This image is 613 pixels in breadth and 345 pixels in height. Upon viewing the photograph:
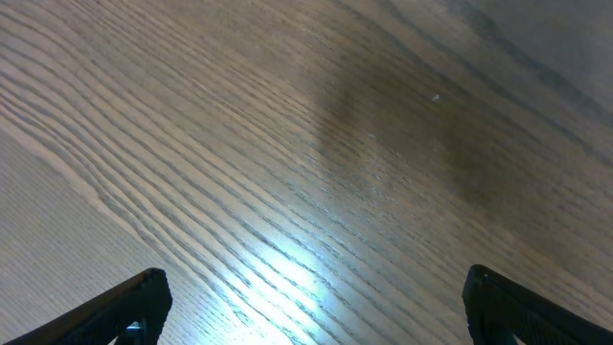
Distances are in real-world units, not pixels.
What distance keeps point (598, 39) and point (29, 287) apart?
0.40 metres

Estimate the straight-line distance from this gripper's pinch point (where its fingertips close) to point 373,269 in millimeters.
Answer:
103

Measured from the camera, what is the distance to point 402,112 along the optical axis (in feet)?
0.59

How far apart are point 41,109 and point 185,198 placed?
130 mm

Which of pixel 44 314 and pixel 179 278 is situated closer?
pixel 179 278

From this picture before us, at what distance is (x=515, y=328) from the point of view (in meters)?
0.07

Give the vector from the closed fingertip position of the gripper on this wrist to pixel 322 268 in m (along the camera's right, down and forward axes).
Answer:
(0.009, 0.025, 0.097)

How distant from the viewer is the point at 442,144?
17.8cm

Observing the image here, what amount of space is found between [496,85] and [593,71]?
0.156 feet

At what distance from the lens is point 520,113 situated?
170mm

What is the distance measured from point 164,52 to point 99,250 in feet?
0.48

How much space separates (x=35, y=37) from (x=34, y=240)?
14.8 cm

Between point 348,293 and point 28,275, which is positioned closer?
point 348,293

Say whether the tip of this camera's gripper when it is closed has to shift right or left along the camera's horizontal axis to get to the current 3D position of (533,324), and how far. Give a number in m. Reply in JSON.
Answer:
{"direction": "right", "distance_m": 0.050}

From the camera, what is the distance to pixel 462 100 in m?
0.17

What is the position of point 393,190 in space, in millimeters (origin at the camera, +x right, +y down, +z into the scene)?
(50, 10, 183)

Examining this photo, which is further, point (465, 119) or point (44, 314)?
point (44, 314)

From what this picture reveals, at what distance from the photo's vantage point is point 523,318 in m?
0.07

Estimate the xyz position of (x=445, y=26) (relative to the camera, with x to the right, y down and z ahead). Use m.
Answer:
(0.078, -0.083, 0.175)

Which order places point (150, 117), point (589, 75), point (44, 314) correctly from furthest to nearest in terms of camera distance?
point (44, 314)
point (150, 117)
point (589, 75)

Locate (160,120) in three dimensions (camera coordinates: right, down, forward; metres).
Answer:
(-0.099, -0.035, 0.207)

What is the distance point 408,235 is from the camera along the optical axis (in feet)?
0.60

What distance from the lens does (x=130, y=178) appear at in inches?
8.37

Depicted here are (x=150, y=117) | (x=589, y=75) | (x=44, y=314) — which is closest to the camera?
(x=589, y=75)

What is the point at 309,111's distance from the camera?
19.0 cm

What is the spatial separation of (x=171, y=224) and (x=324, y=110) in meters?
0.13

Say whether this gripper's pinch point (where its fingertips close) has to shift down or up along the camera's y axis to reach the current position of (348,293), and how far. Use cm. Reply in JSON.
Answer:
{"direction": "down", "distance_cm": 4.0}
